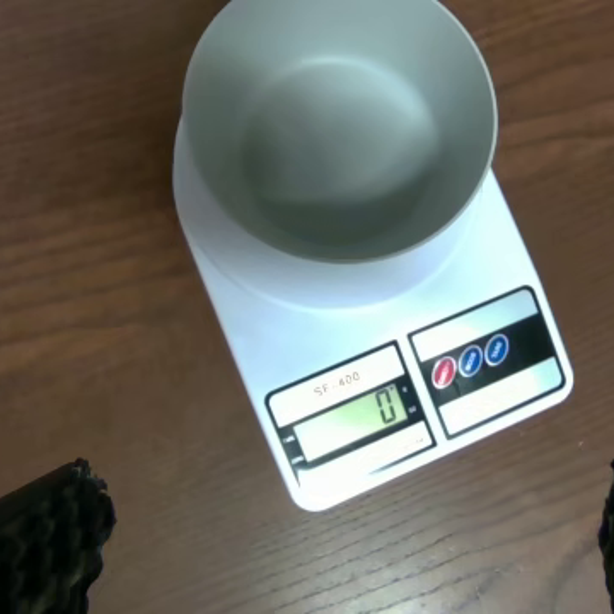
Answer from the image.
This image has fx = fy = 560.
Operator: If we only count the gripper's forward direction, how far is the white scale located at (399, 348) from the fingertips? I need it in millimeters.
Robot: About 159 millimeters.
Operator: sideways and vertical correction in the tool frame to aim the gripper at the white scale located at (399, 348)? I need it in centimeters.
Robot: Right 2 centimeters, down 6 centimeters.
